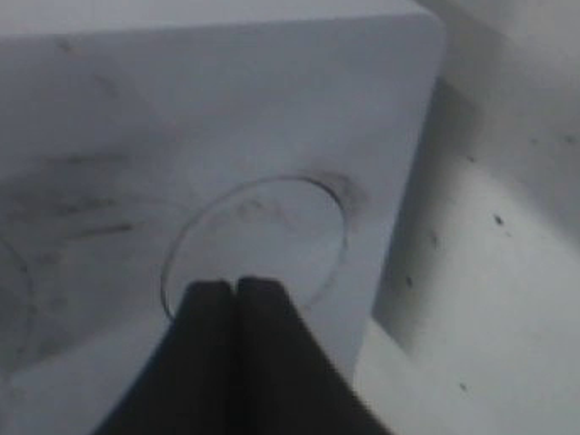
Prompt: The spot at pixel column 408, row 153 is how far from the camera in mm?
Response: 150

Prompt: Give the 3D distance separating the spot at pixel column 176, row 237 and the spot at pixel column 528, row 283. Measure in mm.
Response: 65

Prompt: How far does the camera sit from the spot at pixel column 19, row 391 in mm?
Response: 139

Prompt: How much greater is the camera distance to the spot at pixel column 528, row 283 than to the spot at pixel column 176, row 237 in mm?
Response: 23

